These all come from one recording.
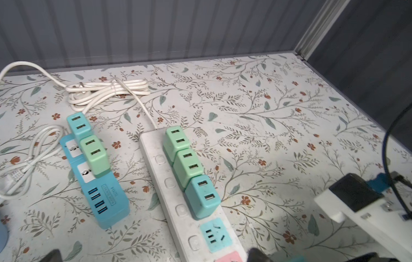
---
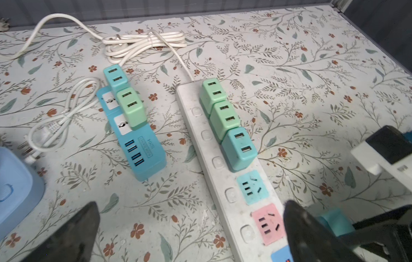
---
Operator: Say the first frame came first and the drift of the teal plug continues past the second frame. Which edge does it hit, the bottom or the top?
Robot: the top
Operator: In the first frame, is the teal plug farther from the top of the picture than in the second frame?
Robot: yes
